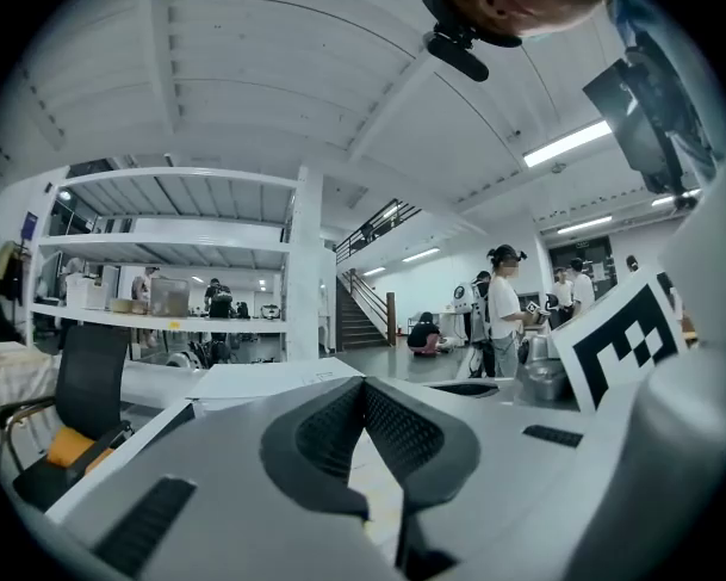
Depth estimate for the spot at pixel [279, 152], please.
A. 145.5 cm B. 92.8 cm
A
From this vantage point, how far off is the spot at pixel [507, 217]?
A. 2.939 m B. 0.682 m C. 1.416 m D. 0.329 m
A
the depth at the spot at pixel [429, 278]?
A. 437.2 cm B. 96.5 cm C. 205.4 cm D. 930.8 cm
A
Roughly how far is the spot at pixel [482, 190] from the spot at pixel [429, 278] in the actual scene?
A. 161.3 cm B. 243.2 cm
B
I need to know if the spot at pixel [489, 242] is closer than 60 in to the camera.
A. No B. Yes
A
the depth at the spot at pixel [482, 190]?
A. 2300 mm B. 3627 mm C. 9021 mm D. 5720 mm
A
